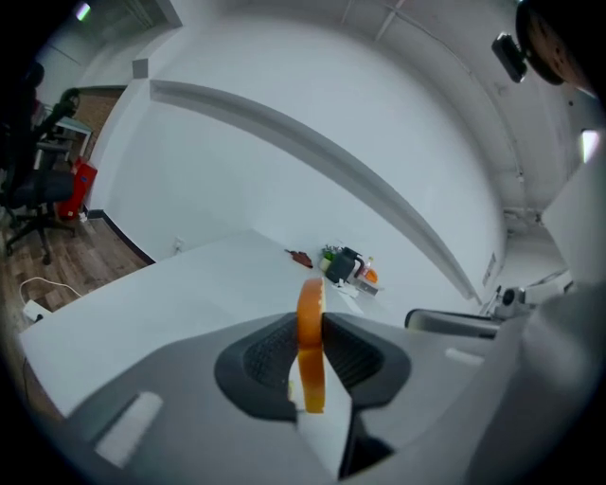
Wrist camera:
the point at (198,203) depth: 81cm
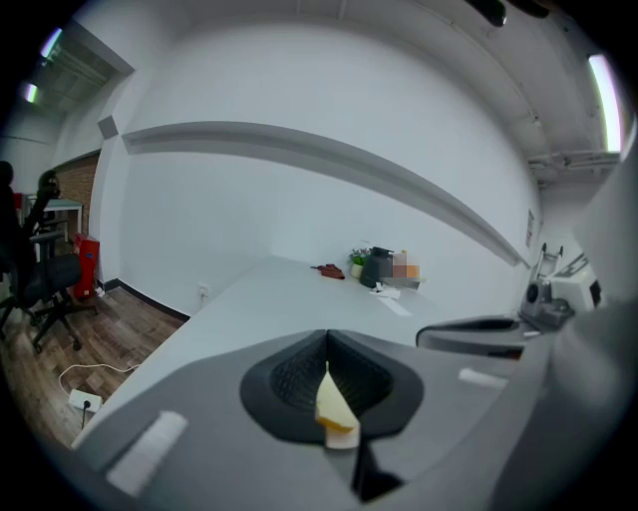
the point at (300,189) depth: 83cm
